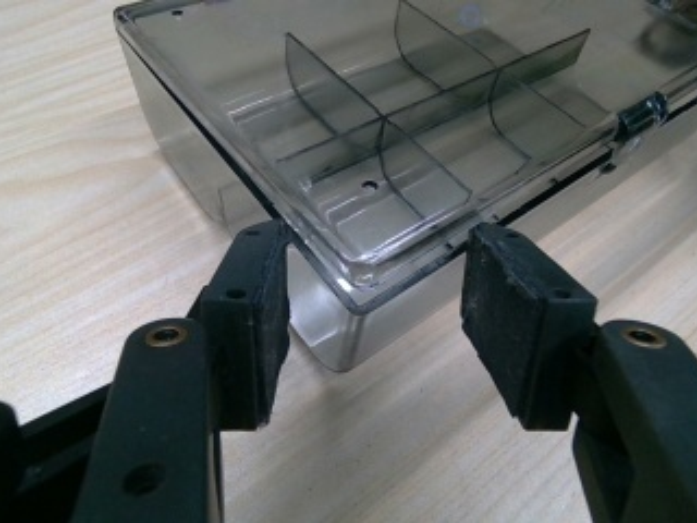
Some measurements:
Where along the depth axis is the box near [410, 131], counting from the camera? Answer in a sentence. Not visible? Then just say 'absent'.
The distance between the lens and the box near [410, 131] is 17.8 centimetres.

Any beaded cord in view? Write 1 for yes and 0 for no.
0

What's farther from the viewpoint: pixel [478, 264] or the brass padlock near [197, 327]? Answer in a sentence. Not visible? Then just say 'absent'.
absent

